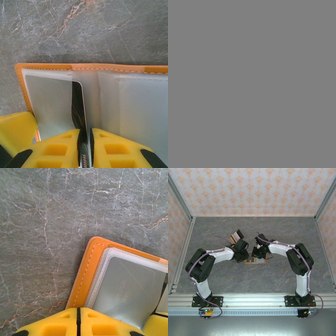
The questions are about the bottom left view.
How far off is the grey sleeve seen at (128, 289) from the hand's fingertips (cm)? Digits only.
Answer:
3.7
